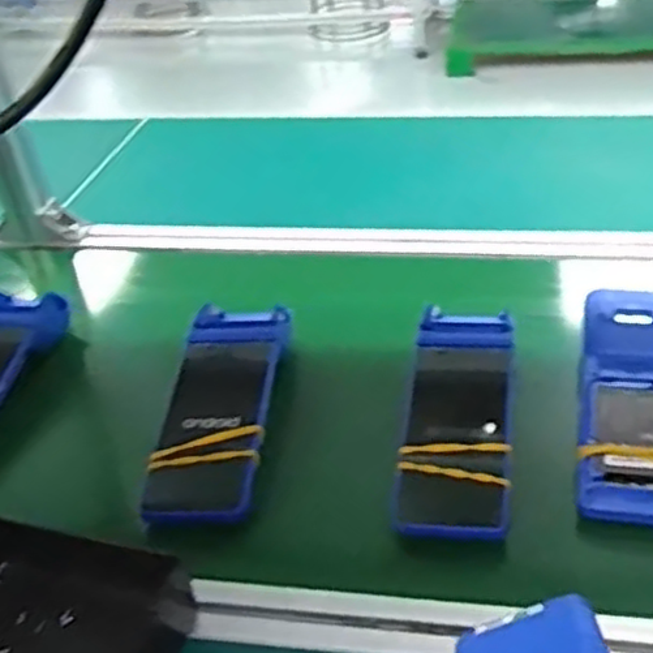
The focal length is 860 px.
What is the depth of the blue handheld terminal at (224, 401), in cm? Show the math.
Opposite edges: (237, 313), (189, 525)
Physical span ≈ 17.6 cm
Span in the image = √((237 - 189)² + (525 - 313)²) = 217 px
Distance from the camera = focal length · physical span / span in the image = 860 · 17.6 / 217 = 69.8 cm
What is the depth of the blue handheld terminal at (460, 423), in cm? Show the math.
Opposite edges: (459, 314), (449, 540)
Physical span ≈ 17.5 cm
Span in the image = √((459 - 449)² + (540 - 314)²) = 226 px
Distance from the camera = focal length · physical span / span in the image = 860 · 17.5 / 226 = 66.6 cm
